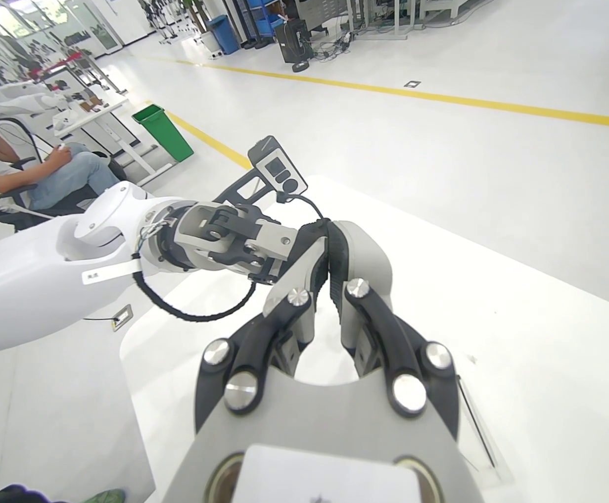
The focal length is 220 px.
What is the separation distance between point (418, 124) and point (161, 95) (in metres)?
4.765

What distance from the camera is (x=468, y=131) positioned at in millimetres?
1407

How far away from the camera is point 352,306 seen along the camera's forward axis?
8.6 centimetres

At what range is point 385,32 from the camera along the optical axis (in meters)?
2.755

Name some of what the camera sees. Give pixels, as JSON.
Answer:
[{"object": "thin black zip tie", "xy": [280, 196]}]

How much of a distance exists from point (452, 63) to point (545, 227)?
80.32 inches

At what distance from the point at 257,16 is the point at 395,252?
575.7 cm

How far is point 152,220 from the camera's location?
0.739ft

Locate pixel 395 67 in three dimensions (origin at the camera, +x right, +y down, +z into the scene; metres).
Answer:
(1.026, -2.073, 2.226)

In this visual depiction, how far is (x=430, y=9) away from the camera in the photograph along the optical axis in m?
2.430

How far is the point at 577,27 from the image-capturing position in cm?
159.4

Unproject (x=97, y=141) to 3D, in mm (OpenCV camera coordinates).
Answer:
(-2201, -1195, 2543)

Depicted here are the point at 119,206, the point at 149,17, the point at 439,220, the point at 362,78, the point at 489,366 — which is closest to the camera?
the point at 119,206

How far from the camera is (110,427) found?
1.231m

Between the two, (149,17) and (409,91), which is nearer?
(409,91)

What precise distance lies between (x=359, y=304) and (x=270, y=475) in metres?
0.051

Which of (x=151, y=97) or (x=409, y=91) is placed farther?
(x=151, y=97)

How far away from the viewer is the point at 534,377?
0.265m
